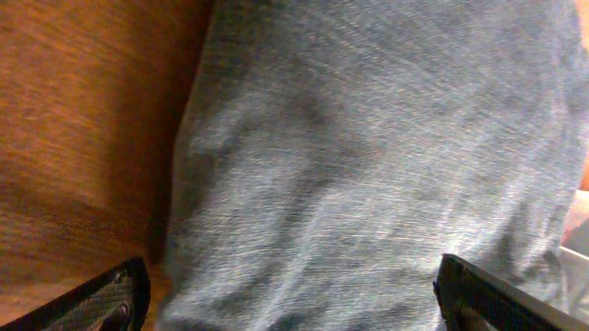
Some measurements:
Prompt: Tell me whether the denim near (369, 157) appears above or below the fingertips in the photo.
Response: In the photo, the denim near (369, 157) is above the fingertips.

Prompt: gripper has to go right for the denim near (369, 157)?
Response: Yes.

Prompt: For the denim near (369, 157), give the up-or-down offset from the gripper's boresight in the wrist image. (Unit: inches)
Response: That's 1.1 inches up, gripper frame.

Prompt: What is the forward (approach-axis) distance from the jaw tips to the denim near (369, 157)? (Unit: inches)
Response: It's 1.1 inches.

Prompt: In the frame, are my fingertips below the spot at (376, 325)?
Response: No.

